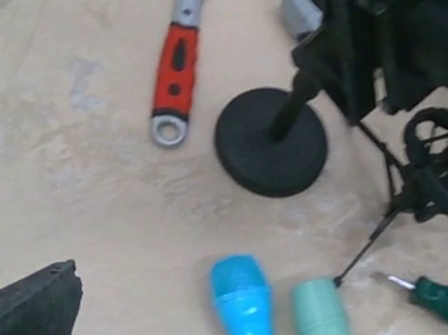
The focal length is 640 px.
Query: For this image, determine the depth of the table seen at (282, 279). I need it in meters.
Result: 0.562 meters
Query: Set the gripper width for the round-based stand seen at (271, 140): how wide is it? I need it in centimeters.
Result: 10.7 centimeters
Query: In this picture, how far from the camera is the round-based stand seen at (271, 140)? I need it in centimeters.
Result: 59.7 centimeters
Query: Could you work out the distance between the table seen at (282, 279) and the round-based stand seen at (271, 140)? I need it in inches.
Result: 5.1 inches
